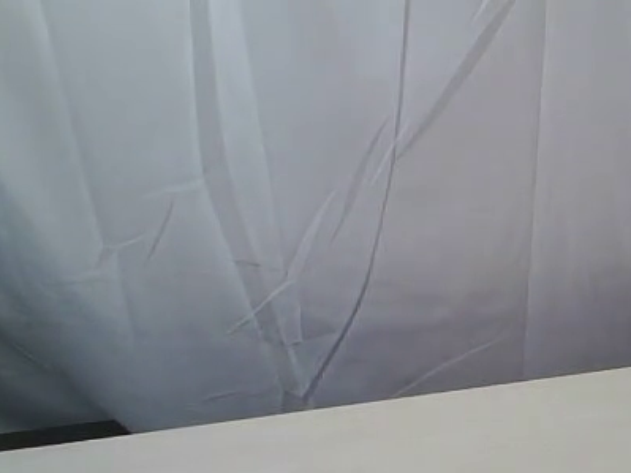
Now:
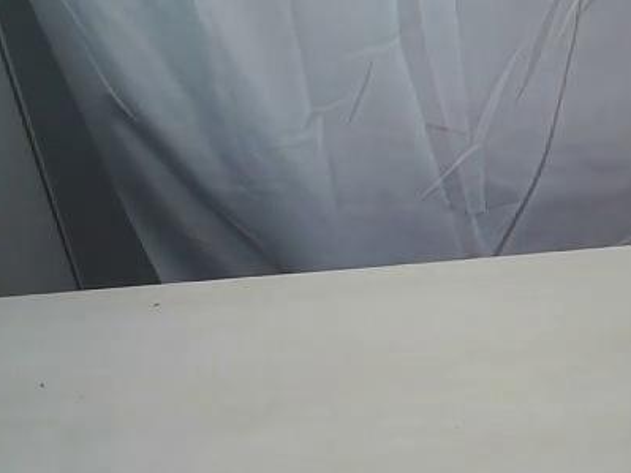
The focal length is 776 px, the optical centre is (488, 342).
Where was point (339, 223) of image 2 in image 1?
[140, 357]
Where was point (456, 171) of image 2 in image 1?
[269, 305]
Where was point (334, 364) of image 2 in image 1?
out of view
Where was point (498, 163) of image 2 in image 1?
[315, 296]
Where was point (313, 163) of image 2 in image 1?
[109, 298]
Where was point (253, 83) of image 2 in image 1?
[35, 219]
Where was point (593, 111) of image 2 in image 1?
[410, 248]
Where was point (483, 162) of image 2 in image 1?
[298, 295]
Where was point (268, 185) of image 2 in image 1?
[56, 317]
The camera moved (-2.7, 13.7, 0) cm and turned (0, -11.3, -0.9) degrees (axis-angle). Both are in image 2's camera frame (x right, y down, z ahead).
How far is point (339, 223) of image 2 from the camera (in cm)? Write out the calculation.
Same point in image 1: (140, 357)
Lens distortion: small
Corrected for the turn = (140, 357) rotated by (0, 11.3, 0.9) degrees = (311, 352)
Parallax in y = 352 - 223 = 129 px
Pixels from centre = 352 - 342 = 10 px
Depth = (focal length × move down - pixels from centre × move ahead) / parallax = (776 × 13.7 - 10 × 0) / 129 = (10631.2 - 0) / 129 = 10631.2 / 129 = 82.4 cm
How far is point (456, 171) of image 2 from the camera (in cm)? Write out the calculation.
Same point in image 1: (269, 305)
Lens distortion: small
Corrected for the turn = (269, 305) rotated by (0, 11.3, 0.9) degrees = (428, 304)
Parallax in y = 304 - 171 = 133 px
Pixels from centre = 304 - 342 = -38 px
Depth = (focal length × move down - pixels from centre × move ahead) / parallax = (776 × 13.7 - (-38) × 0) / 133 = (10631.2 - 0) / 133 = 10631.2 / 133 = 79.9 cm
